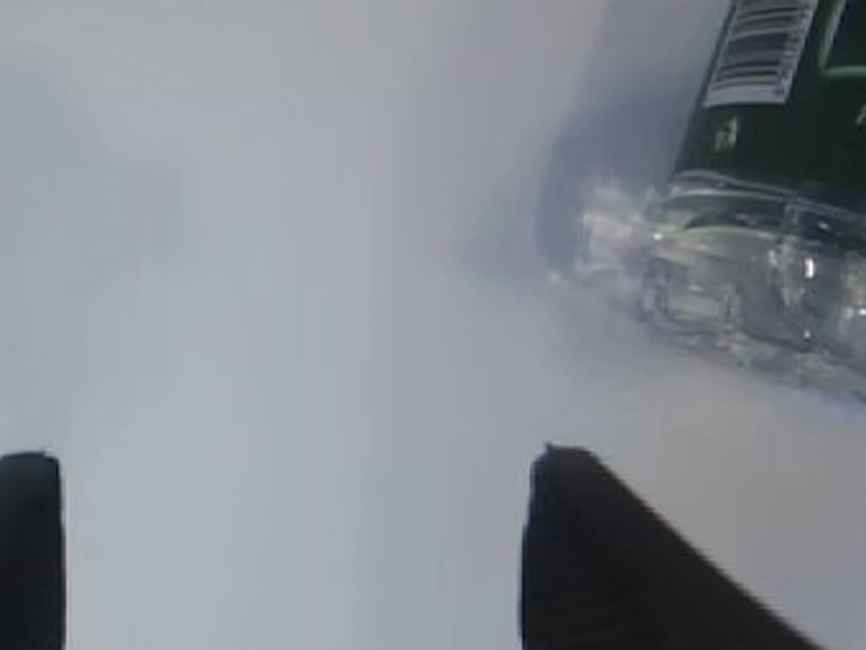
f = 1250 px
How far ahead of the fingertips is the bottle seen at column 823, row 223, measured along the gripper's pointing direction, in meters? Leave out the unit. 0.110
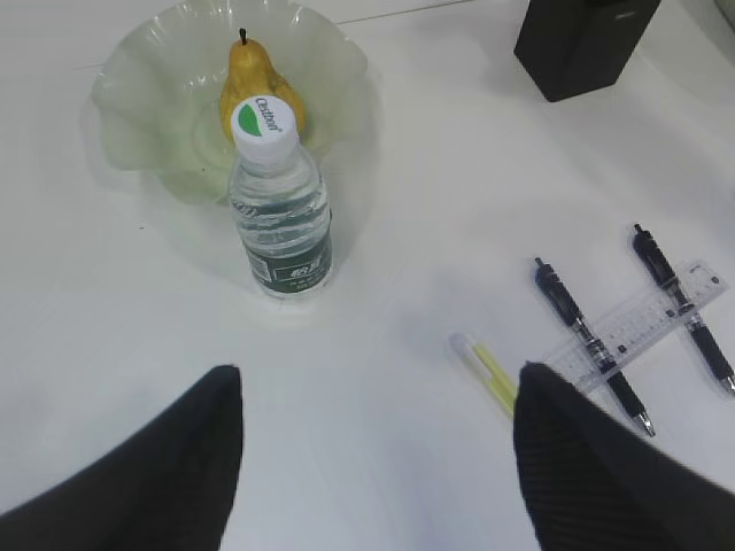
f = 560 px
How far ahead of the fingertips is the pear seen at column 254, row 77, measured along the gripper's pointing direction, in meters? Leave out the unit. 0.347
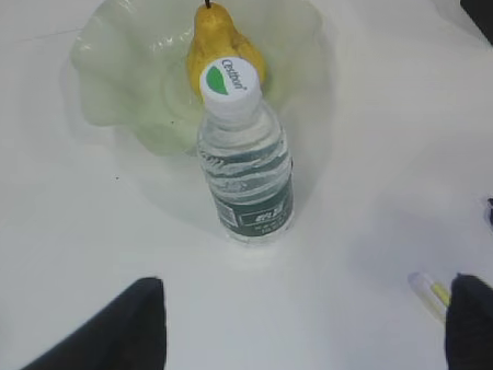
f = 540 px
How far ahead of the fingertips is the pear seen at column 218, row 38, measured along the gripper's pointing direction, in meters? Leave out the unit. 0.350
